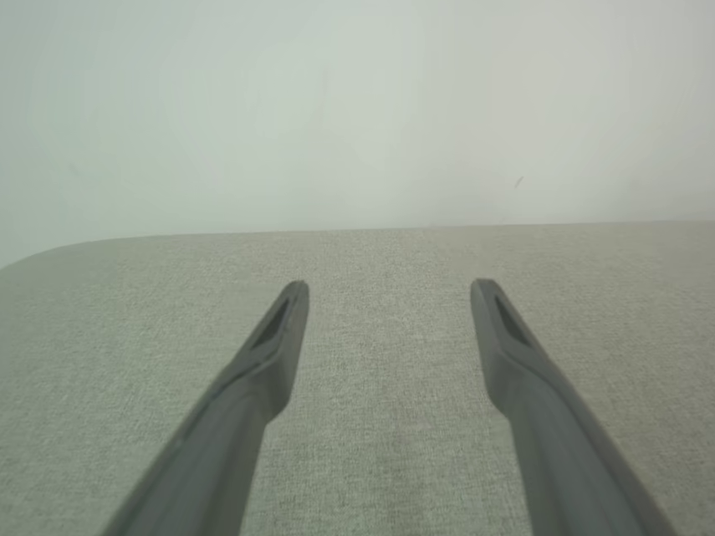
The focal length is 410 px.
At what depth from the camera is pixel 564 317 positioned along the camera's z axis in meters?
0.27

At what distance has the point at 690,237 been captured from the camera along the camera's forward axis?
15.27 inches

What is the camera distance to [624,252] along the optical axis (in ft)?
1.17

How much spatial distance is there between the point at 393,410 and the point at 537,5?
511 mm

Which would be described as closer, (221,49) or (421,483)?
(421,483)

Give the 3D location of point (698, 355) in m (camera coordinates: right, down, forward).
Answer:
(0.212, 0.054, 0.233)

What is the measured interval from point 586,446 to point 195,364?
22.9 cm

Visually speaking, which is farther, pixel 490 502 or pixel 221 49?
pixel 221 49

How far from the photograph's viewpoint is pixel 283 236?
416 mm

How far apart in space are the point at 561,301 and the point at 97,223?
586 mm

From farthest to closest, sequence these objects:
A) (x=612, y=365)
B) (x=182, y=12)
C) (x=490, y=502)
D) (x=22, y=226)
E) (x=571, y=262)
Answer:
1. (x=22, y=226)
2. (x=182, y=12)
3. (x=571, y=262)
4. (x=612, y=365)
5. (x=490, y=502)

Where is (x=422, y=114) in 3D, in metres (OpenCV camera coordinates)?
(0.086, -0.199, 0.528)

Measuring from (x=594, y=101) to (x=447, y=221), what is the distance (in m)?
0.25

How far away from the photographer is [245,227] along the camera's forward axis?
0.59 m

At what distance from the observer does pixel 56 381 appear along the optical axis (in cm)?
24.4

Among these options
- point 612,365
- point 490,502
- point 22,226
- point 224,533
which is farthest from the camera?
point 22,226

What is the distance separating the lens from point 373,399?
21.6 centimetres

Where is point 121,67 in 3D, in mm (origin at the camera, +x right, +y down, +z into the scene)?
(-274, -235, 493)

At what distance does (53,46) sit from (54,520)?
1.710 feet

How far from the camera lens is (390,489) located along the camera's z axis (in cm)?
17.6

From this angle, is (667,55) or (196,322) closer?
(196,322)

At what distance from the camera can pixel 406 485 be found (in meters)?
0.18

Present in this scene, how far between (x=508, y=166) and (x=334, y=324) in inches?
16.27
